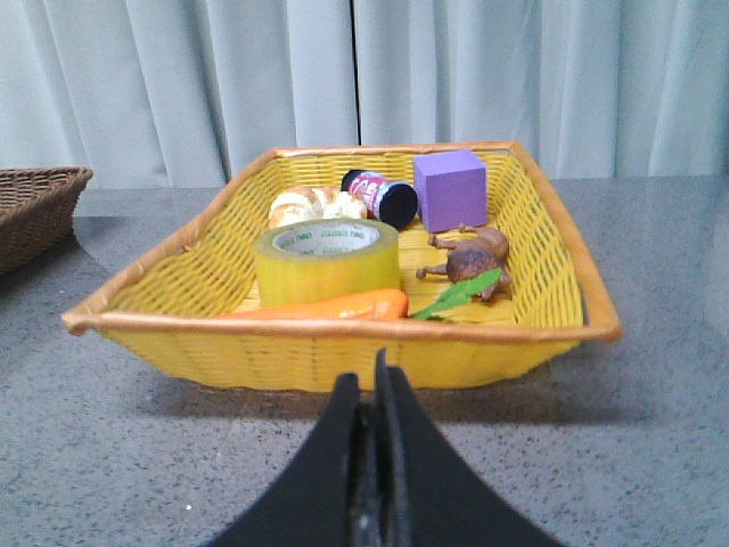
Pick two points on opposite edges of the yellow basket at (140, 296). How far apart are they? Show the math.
Actual size ≈ 28.9 cm
Edge pixels: (113, 277), (592, 260)
Size in pixels = √((592 − 113)² + (277 − 260)²) = 479 px
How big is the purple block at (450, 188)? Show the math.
Actual size ≈ 8.0 cm
Edge pixels: (446, 151), (456, 227)
Size in pixels = √((456 − 446)² + (227 − 151)²) = 77 px
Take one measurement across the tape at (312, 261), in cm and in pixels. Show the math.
Actual size ≈ 10.0 cm
Edge pixels: (257, 266), (397, 252)
Size in pixels = √((397 − 257)² + (266 − 252)²) = 141 px
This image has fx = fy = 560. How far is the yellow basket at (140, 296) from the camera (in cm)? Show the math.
Distance from the camera = focal length × actual size ÷ size in pixels = 560 × 28.9 ÷ 479 = 33.8 cm
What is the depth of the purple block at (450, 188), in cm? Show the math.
Distance from the camera = focal length × actual size ÷ size in pixels = 560 × 8.0 ÷ 77 = 58.2 cm
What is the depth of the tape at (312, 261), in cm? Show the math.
Distance from the camera = focal length × actual size ÷ size in pixels = 560 × 10.0 ÷ 141 = 39.7 cm
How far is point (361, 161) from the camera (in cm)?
62.3
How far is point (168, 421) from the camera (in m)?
0.33
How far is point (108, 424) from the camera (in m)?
0.33
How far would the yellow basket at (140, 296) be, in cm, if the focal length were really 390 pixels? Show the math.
Distance from the camera = focal length × actual size ÷ size in pixels = 390 × 28.9 ÷ 479 = 23.5 cm
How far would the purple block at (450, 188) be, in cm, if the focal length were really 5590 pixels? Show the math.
Distance from the camera = focal length × actual size ÷ size in pixels = 5590 × 8.0 ÷ 77 = 580.8 cm
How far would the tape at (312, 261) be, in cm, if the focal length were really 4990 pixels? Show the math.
Distance from the camera = focal length × actual size ÷ size in pixels = 4990 × 10.0 ÷ 141 = 353.9 cm
